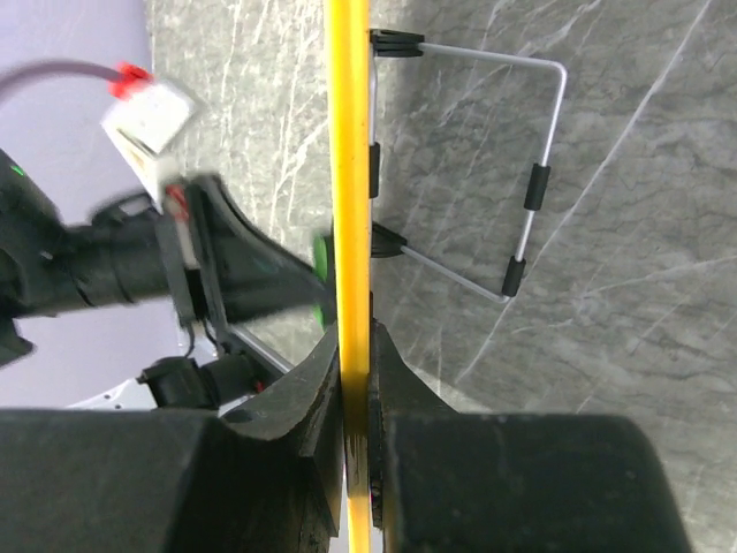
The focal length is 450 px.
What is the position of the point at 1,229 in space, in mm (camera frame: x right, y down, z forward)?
(-184, -22, 219)

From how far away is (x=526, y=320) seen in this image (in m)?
0.306

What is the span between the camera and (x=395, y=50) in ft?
1.059

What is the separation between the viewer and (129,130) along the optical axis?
0.792 feet

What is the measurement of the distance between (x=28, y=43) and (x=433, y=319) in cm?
65.8

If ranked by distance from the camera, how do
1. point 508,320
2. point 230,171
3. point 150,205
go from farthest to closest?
point 230,171
point 508,320
point 150,205

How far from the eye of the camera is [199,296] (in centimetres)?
28.9

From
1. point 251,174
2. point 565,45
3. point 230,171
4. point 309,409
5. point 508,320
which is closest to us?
point 309,409

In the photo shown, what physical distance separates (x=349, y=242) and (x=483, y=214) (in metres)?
0.242

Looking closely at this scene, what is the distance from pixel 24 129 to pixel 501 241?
677 mm

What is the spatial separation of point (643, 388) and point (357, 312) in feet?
0.781

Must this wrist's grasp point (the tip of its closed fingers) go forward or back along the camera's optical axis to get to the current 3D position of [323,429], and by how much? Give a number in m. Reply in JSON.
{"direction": "back", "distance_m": 0.083}

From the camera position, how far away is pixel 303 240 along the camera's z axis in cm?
48.1

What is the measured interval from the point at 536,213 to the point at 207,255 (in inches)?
8.15

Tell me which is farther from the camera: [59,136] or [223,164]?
[59,136]

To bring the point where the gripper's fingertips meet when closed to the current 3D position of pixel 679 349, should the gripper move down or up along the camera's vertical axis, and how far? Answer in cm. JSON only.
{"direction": "down", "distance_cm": 2.2}

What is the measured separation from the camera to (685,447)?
0.822 feet

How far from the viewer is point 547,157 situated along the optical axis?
269 mm

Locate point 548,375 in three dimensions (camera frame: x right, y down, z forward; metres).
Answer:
(0.115, 0.068, 0.304)

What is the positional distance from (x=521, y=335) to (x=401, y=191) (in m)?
0.143

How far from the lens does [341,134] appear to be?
76 mm

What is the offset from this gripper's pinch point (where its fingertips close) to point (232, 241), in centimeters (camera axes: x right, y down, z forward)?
(-8.8, -4.0, 14.1)

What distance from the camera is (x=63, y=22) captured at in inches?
24.17

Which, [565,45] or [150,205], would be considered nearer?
[565,45]

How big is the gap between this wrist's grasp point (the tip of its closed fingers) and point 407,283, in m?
0.235

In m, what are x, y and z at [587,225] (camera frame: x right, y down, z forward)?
(0.122, -0.028, 0.262)
